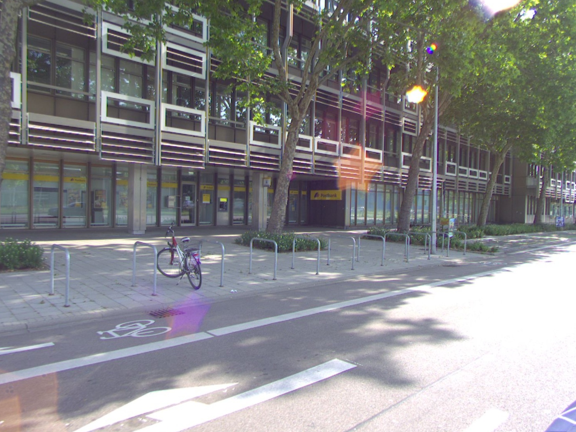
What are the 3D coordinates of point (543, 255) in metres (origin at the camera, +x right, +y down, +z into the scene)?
(9.62, 1.45, 16.86)

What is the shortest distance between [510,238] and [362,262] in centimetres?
1742

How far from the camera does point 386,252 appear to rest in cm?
1430

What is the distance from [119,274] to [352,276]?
5.43m

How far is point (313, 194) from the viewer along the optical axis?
29544mm

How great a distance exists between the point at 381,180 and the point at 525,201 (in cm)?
2584

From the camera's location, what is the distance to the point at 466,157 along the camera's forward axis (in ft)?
145

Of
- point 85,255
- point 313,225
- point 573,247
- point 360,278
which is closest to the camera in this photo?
point 360,278

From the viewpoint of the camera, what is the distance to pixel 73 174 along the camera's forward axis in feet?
58.7

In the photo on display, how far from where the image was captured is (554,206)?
184ft

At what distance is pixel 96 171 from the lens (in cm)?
1890

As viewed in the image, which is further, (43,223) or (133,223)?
(43,223)

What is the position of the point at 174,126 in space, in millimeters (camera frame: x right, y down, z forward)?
(-4802, -3630, 16982)

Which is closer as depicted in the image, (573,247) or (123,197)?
(123,197)

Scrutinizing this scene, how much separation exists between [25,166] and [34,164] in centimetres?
43

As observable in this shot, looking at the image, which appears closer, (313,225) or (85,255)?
(85,255)

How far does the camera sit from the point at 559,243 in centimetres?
2368

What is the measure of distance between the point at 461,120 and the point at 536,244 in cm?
1207

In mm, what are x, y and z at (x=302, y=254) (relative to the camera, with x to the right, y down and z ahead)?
(447, 1211, 13737)

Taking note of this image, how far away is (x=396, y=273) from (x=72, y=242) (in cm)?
1034

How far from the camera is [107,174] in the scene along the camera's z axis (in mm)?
19118

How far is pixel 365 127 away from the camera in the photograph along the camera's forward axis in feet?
103

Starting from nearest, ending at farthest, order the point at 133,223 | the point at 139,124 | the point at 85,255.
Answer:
the point at 85,255 → the point at 139,124 → the point at 133,223
